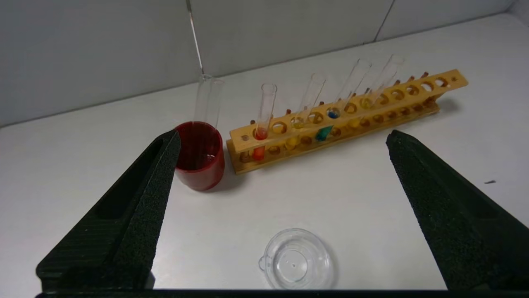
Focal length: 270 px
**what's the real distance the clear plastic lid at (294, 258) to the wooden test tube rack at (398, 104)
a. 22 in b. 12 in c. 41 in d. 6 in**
b.

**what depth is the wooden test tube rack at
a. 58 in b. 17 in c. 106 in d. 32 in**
b.

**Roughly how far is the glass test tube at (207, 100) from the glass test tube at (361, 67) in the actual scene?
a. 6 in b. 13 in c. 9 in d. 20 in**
b.

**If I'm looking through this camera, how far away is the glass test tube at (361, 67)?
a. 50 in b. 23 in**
b.

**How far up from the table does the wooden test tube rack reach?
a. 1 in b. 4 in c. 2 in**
b.

